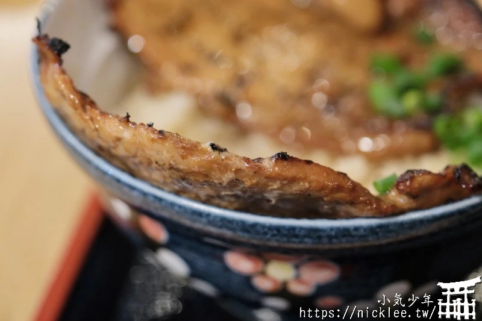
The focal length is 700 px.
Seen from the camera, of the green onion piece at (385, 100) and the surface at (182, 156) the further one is the green onion piece at (385, 100).
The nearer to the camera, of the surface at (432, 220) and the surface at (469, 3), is the surface at (432, 220).
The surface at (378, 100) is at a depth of 7.2 inches.
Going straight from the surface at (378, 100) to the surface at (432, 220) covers 2.1 inches.
